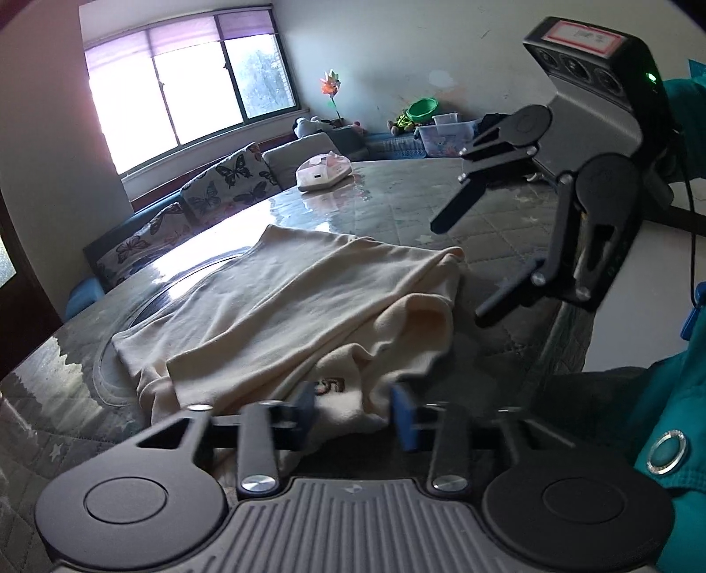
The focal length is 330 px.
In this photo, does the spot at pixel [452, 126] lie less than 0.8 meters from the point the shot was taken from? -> No
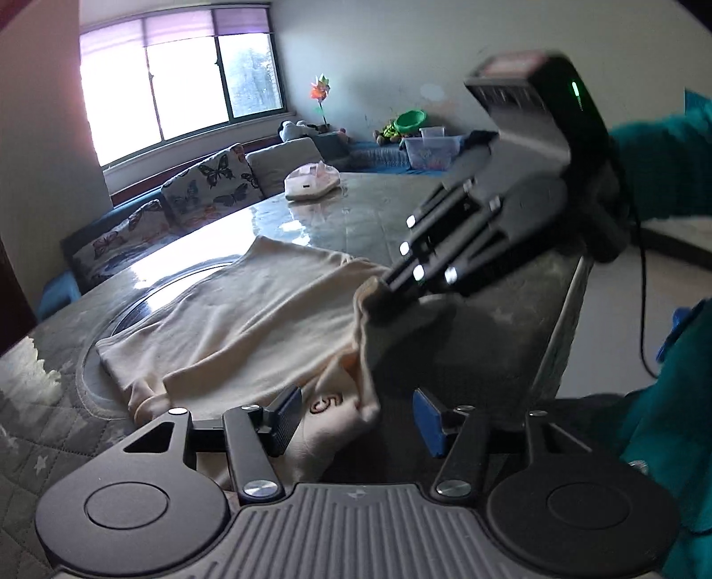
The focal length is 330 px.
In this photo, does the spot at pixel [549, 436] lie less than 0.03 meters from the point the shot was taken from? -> No
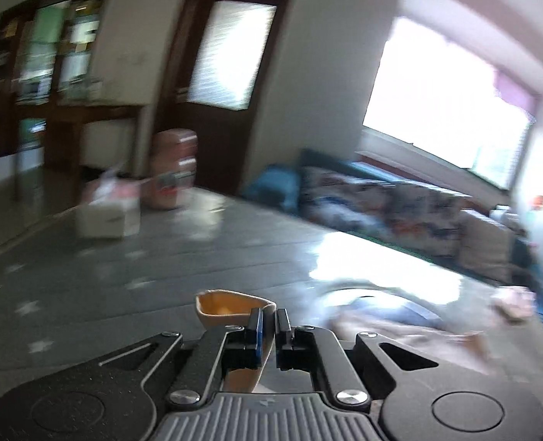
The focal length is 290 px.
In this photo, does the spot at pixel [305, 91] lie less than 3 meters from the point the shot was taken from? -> Yes
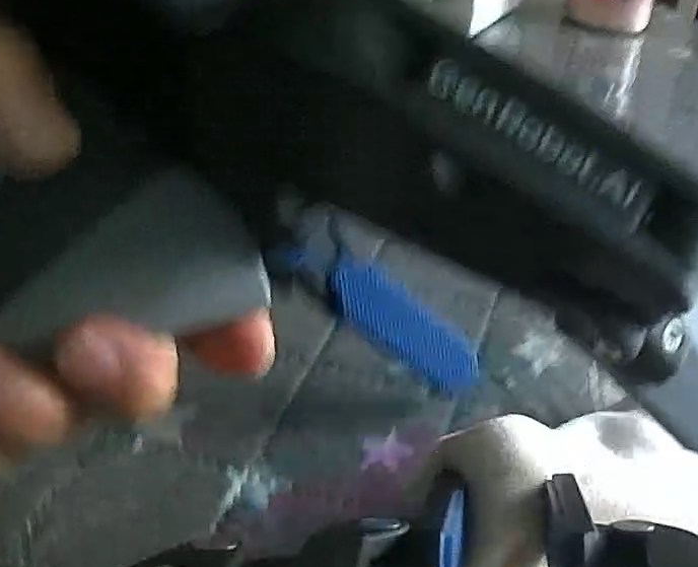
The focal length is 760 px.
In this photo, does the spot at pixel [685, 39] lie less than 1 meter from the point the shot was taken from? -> Yes
